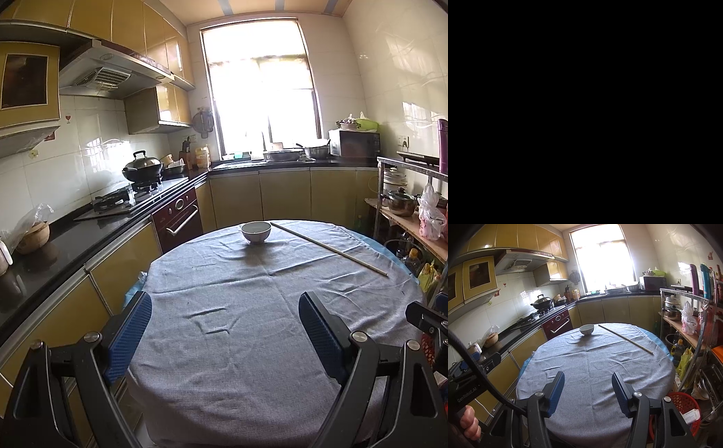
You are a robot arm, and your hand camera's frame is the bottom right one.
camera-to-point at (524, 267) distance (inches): 41.6
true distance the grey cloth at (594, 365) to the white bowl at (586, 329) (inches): 15.1
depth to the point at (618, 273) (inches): 70.1
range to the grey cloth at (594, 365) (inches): 19.3
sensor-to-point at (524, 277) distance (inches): 47.4
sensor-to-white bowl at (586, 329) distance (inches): 31.7
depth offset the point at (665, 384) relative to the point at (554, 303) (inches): -65.5
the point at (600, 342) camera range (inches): 25.7
